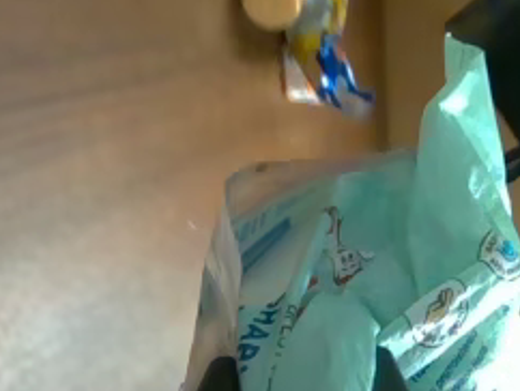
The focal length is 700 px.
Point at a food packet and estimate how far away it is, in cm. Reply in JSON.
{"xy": [366, 256], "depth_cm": 10.5}
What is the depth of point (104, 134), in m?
0.410
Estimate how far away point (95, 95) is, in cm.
40.3
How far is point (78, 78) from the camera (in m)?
0.389
